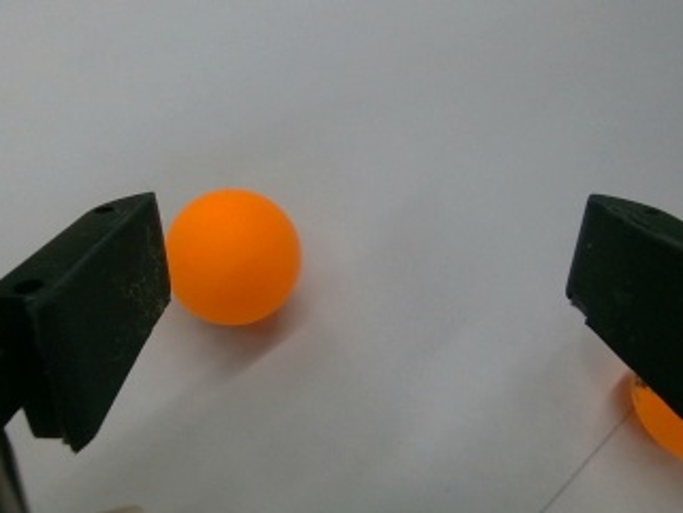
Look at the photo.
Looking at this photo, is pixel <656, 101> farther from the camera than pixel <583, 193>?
yes

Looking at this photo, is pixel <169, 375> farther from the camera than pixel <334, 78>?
no

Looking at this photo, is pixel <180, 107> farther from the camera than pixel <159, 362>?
yes

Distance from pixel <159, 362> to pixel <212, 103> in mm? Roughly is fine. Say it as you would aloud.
one hundred ten millimetres

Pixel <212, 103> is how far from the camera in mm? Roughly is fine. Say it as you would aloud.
one hundred ninety-three millimetres

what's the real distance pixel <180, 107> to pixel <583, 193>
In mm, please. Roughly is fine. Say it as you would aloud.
one hundred seventy-two millimetres

